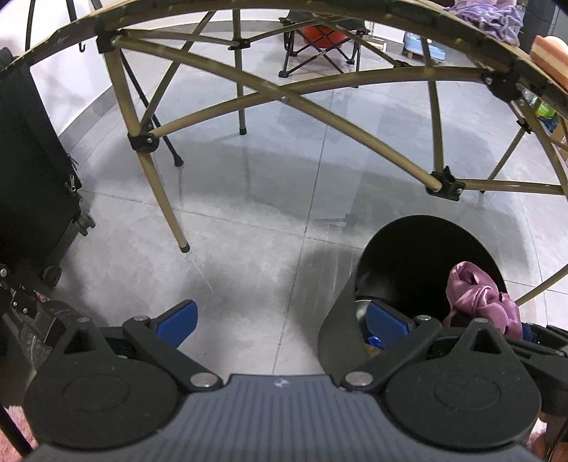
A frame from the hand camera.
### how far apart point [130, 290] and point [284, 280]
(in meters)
approximately 0.340 meters

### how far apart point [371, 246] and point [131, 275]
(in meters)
approximately 0.504 meters

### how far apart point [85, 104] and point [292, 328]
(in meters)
approximately 1.133 meters

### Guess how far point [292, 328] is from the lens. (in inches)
approximately 19.0 inches

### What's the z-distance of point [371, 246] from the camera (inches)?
approximately 11.0 inches

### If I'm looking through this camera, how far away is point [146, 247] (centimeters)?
approximately 55.9 centimeters

